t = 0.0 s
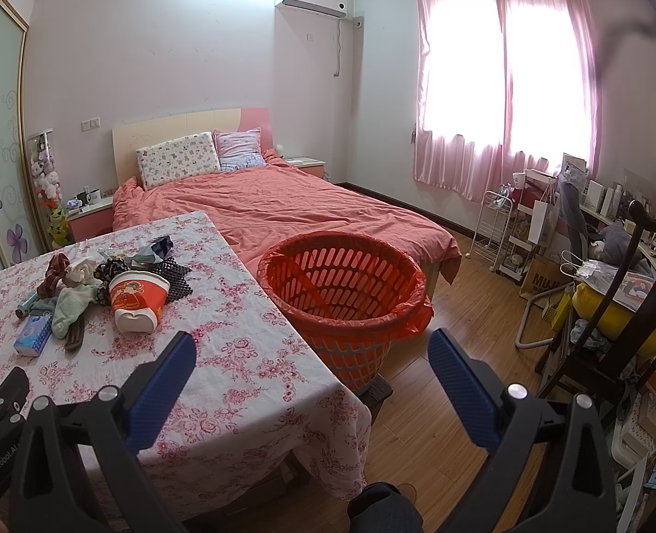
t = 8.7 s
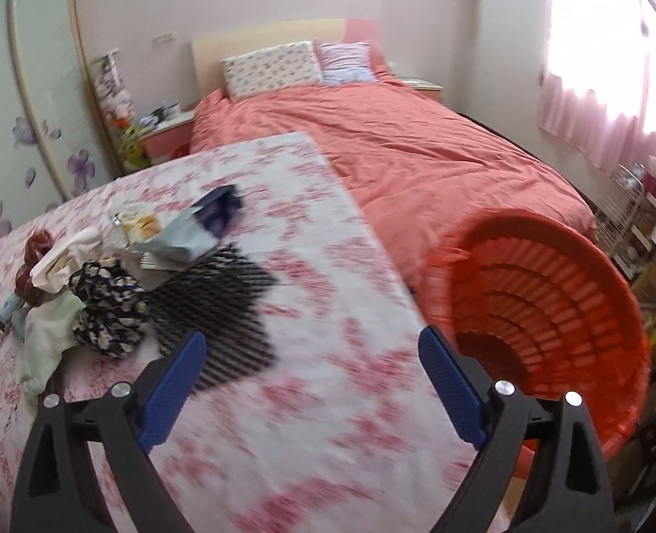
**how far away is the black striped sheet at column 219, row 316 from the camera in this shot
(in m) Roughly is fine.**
0.2 metres

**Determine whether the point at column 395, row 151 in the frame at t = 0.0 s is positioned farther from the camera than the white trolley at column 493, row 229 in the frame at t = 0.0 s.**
Yes

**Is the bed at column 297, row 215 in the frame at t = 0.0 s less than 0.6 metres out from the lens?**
No

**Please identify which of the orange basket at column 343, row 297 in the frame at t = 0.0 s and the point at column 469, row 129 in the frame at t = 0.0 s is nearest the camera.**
The orange basket at column 343, row 297 in the frame at t = 0.0 s

